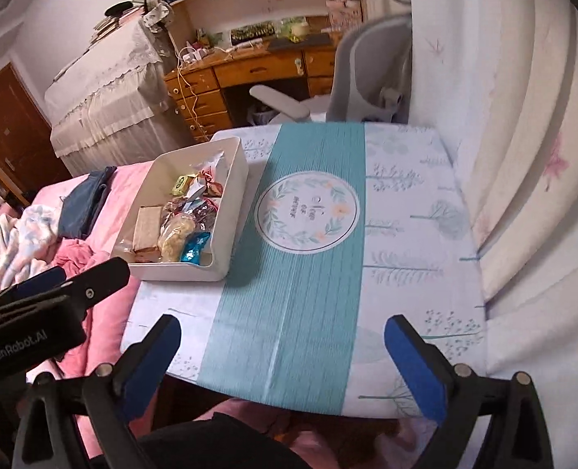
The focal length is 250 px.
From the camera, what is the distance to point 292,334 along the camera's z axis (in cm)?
35.2

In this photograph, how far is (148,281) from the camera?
45.0 centimetres

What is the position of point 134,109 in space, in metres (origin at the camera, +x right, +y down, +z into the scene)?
(-0.964, -0.800, 1.219)

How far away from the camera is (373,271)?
0.38m

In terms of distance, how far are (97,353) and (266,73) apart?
138.0cm

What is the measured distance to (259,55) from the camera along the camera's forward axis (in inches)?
39.72

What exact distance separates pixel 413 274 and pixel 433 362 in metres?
0.33

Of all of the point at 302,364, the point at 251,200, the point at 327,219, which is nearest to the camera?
the point at 302,364

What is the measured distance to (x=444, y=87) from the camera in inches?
17.02

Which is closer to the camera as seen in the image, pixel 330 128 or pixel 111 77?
pixel 330 128

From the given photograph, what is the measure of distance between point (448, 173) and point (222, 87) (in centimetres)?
123.1

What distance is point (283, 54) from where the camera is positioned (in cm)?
98.8

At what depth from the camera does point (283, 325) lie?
362 mm

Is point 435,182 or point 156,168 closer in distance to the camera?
point 435,182

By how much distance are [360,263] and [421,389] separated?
1.078 ft

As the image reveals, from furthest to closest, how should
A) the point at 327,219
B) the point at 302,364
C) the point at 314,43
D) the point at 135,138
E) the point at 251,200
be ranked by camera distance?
1. the point at 135,138
2. the point at 314,43
3. the point at 251,200
4. the point at 327,219
5. the point at 302,364

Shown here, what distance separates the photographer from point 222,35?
129.8 cm

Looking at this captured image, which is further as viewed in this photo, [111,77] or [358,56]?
[111,77]

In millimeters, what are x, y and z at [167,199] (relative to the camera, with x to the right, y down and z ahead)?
(-301, -89, 572)

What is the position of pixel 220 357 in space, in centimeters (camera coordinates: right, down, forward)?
(-10.6, 19.0, 34.8)

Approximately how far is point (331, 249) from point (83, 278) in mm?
370

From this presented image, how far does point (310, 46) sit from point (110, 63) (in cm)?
130.7

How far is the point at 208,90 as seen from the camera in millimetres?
1210
